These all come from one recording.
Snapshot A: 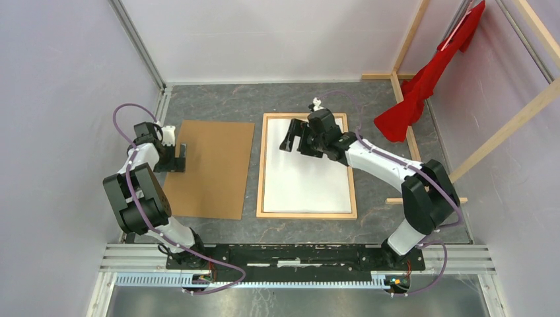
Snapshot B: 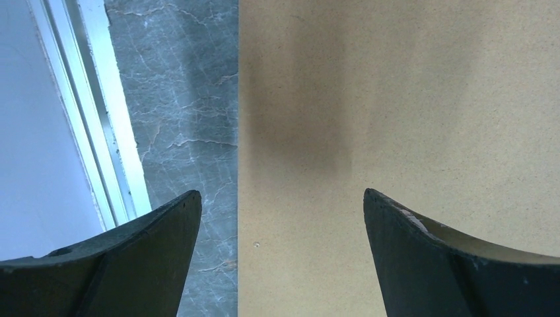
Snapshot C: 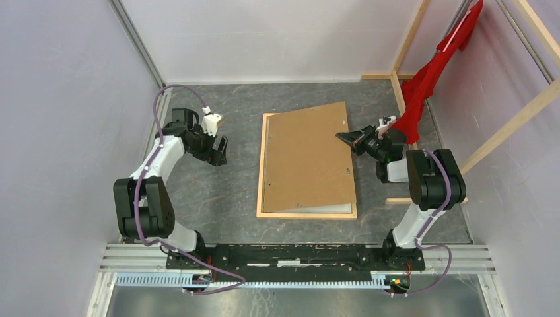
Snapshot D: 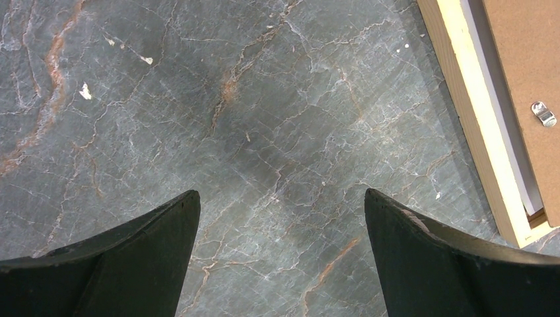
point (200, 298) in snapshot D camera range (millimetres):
251
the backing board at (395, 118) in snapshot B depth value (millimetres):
154
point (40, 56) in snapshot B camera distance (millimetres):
203
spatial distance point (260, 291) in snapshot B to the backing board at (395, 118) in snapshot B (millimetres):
161
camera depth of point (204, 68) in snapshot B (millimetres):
152
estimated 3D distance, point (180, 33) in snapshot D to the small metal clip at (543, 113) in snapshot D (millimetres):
269
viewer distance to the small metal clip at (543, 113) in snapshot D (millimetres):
211
